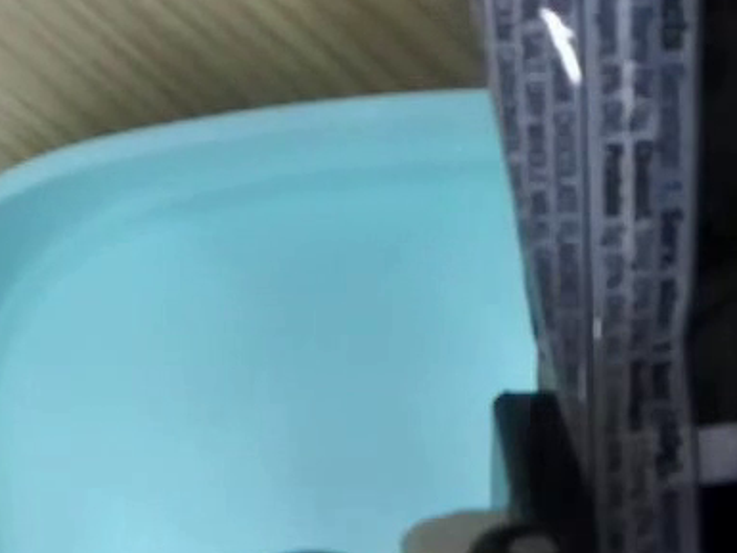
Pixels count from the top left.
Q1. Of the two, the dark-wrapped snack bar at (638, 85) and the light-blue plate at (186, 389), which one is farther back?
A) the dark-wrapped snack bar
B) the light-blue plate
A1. B)

